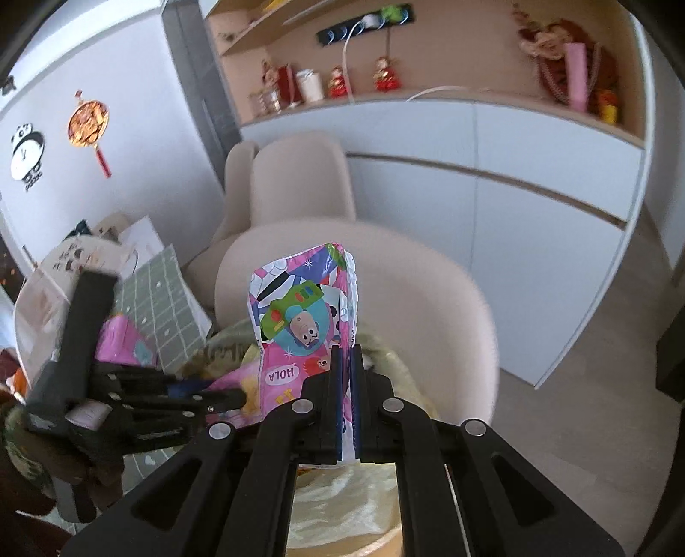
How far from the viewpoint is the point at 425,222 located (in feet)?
2.59

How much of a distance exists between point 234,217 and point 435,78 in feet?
3.67

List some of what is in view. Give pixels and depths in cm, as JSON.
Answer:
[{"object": "colourful cartoon snack bag", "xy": [300, 313], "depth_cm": 14.0}]

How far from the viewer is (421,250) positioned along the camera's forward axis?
215 mm

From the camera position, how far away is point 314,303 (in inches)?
5.49

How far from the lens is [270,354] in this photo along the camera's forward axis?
139 millimetres

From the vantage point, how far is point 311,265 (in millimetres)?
143

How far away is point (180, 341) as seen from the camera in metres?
0.34

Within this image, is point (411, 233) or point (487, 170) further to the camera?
point (411, 233)

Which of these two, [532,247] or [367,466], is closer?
[367,466]

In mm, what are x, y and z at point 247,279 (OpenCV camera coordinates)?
(-118, -11, 310)

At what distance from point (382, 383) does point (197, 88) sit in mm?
2070

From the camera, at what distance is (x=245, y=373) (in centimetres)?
21.1

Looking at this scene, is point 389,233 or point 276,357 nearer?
point 276,357

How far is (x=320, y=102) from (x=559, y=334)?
116.2 cm

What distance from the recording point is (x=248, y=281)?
310 millimetres

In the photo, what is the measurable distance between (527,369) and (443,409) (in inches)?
35.60

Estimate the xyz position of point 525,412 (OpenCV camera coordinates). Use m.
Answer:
(0.708, 0.484, 0.768)
